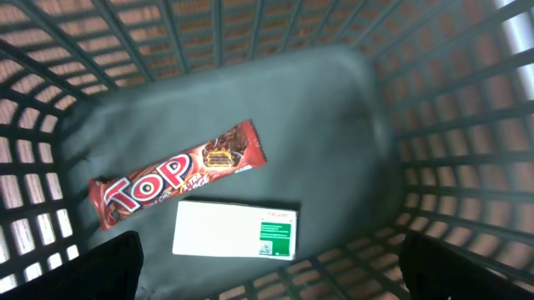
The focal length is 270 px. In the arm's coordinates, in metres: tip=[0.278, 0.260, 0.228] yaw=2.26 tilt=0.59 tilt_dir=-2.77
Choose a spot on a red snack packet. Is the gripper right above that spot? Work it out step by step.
Red snack packet: at (230, 154)
Going straight down, the gripper lands at: (229, 200)
Error right in the image ≈ -0.001 m
Error up in the image ≈ 0.050 m
Image right, in the arm's axes = (cos(yaw), sin(yaw)) = (cos(2.26), sin(2.26)) = (-0.636, 0.772)
Image up, in the arm's axes = (-sin(yaw), cos(yaw)) = (-0.772, -0.636)
Move = error right × image right + error up × image up = -0.001 × (-0.636, 0.772) + 0.050 × (-0.772, -0.636) = (-0.038, -0.033) m
Target = tip + move = (0.278, 0.260) + (-0.038, -0.033) = (0.240, 0.227) m
Distance to move = √((-0.038)² + (-0.033)²) = 0.050 m
Lined up (within 0.02 m)? 0.050 ≥ 0.02, so no
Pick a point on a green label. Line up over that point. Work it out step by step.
Green label: at (275, 232)
Going straight down, the gripper lands at: (229, 200)
Error right in the image ≈ 0.048 m
Error up in the image ≈ -0.032 m
Image right, in the arm's axes = (cos(yaw), sin(yaw)) = (cos(2.26), sin(2.26)) = (-0.636, 0.772)
Image up, in the arm's axes = (-sin(yaw), cos(yaw)) = (-0.772, -0.636)
Move = error right × image right + error up × image up = 0.048 × (-0.636, 0.772) + (-0.032) × (-0.772, -0.636) = (-0.006, 0.057) m
Target = tip + move = (0.278, 0.260) + (-0.006, 0.057) = (0.272, 0.317) m
Distance to move = √((-0.006)² + 0.057²) = 0.057 m
Lined up before moving (within 0.02 m)? 0.057 ≥ 0.02, so no
